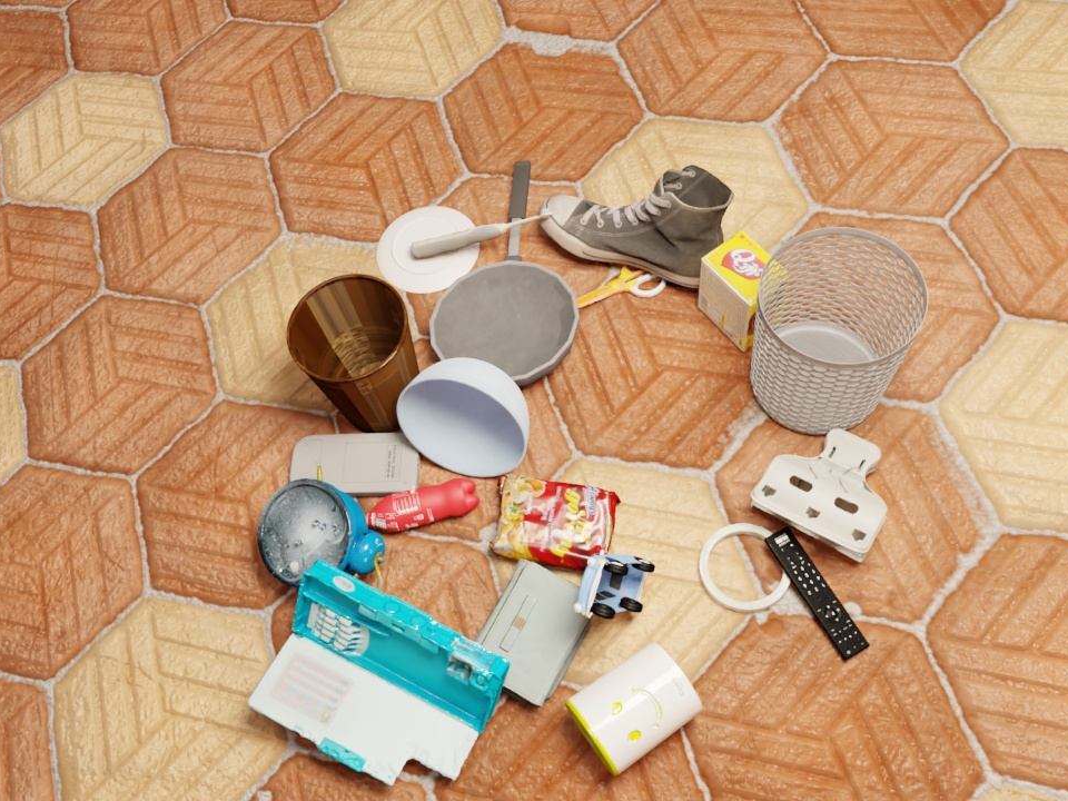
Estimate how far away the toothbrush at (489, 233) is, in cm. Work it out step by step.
Opposite edges: (410, 250), (549, 217)
Physical size across the line of sight ≈ 17.6 cm
Apparent size = √((549 - 410)² + (250 - 217)²) = 143 px
Focal length ≈ 1020 px
Depth = focal length × physical size / apparent size = 1020 × 17.6 / 143 = 125.5 cm
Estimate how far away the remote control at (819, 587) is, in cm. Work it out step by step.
Opposite edges: (774, 531), (857, 653)
Physical size across the line of sight ≈ 14.8 cm
Apparent size = √((857 - 774)² + (653 - 531)²) = 148 px
Depth = focal length × physical size / apparent size = 1020 × 14.8 / 148 = 102.0 cm
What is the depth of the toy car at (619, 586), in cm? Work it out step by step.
Opposite edges: (583, 570), (653, 570)
Physical size across the line of sight ≈ 6.9 cm
Apparent size = 653 - 583 = 70 px
Depth = focal length × physical size / apparent size = 1020 × 6.9 / 70 = 100.5 cm
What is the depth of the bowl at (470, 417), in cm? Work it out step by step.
Opposite edges: (397, 417), (529, 417)
Physical size across the line of sight ≈ 14.6 cm
Apparent size = 529 - 397 = 132 px
Depth = focal length × physical size / apparent size = 1020 × 14.6 / 132 = 112.8 cm
